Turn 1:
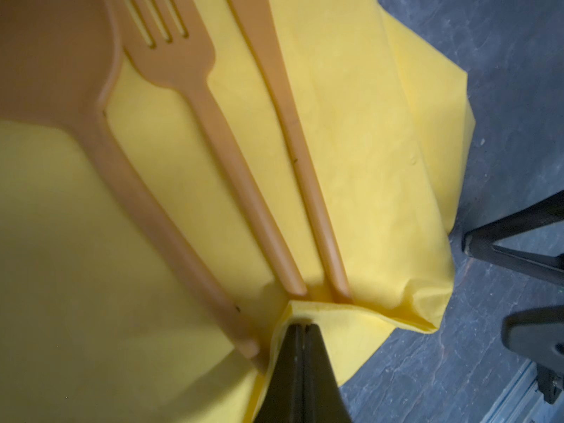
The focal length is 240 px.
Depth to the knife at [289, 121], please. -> 3.3 in.
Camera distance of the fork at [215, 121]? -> 3.0 in.
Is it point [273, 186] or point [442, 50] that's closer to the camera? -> Point [273, 186].
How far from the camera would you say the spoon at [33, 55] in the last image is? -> 2.4 in.
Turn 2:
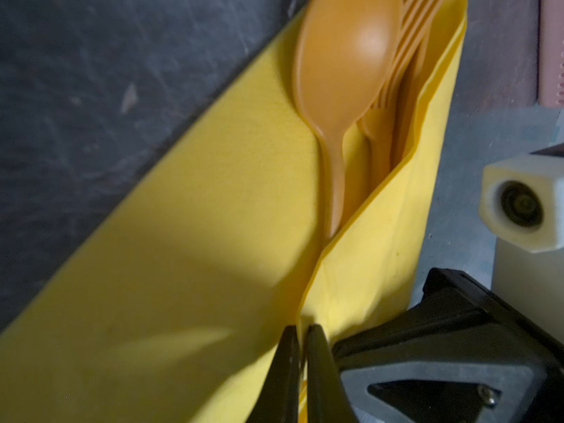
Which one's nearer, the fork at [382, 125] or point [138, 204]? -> Point [138, 204].
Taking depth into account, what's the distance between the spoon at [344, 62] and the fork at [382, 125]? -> 1.2 in.
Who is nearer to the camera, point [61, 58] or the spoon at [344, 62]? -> Point [61, 58].
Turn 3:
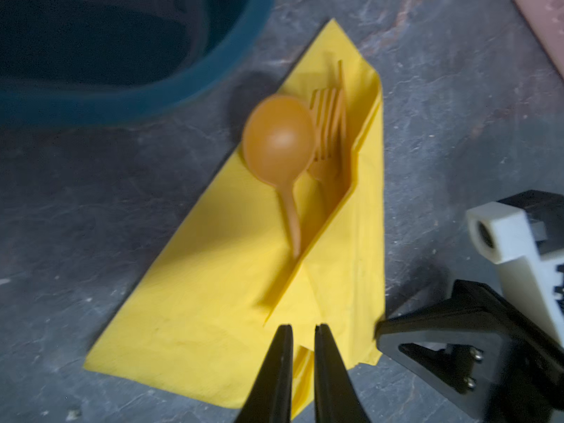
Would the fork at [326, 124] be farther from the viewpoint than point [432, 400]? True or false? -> False.
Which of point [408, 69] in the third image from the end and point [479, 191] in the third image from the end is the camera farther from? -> Point [479, 191] in the third image from the end.
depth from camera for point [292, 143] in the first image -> 3.4 in.
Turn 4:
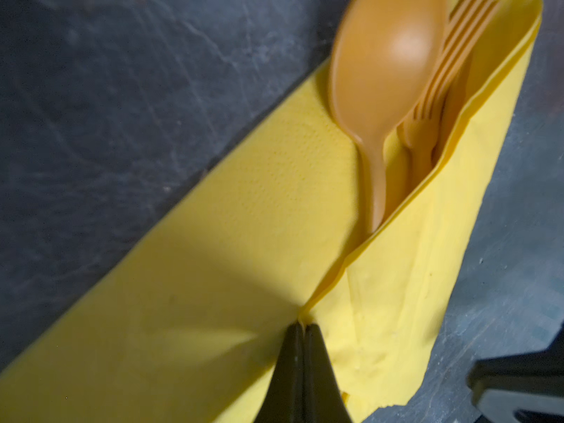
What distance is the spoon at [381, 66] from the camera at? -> 2.6 in.
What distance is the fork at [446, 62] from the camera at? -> 2.9 in.
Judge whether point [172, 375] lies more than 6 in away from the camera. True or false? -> False.
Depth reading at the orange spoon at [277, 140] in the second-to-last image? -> 4.6 in.
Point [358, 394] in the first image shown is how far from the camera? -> 5.1 in.
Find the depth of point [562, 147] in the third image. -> 9.6 in.
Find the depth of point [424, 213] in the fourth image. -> 3.4 in.
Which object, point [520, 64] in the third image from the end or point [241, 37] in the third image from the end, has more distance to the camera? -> Point [520, 64] in the third image from the end.
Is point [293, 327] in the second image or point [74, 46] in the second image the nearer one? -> Point [74, 46] in the second image.
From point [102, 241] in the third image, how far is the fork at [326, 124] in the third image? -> 4.8 in.
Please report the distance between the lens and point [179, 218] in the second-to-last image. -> 4.9 in.
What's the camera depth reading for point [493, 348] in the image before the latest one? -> 5.6 in.
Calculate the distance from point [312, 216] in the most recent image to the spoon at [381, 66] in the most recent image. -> 1.9 in.
